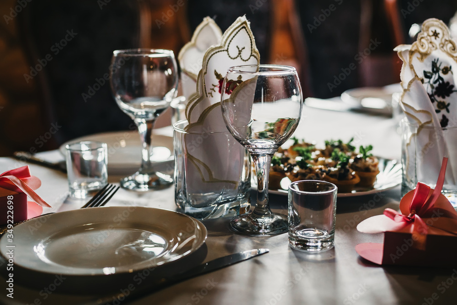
Operator: 10 cm of clearance, enough for the wine glass at 261,130? Write 1 for yes and 0 for no.
Robot: 1
Operator: How long is the embroidered white napkin at 209,118 physically, in centimetres?
Robot: 18.6 cm.
Operator: I need to know which is nearer the camera, the white dinner plate at 379,185 or the wine glass at 261,130.
Robot: The wine glass.
Operator: In the real world, how long is the wine glass at 261,130, in centimetres?
Robot: 16.3 cm.
Operator: Work out how far the embroidered white napkin at 209,118 is from the camera's viewpoint. Measure in centimetres.
Robot: 77.0 cm.
